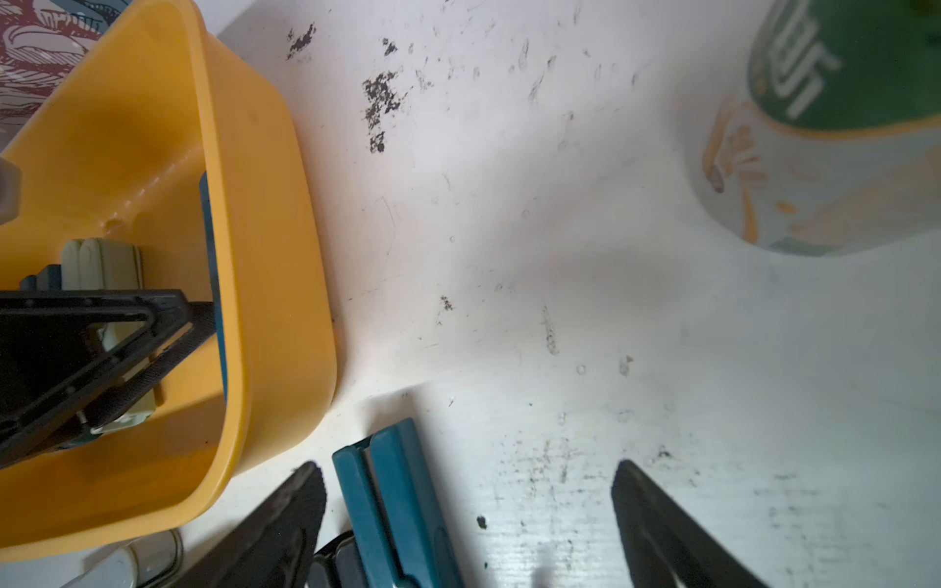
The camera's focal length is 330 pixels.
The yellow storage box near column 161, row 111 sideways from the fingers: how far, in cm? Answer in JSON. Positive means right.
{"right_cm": -20.7}

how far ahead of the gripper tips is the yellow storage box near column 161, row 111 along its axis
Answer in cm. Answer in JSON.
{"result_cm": 18.2}

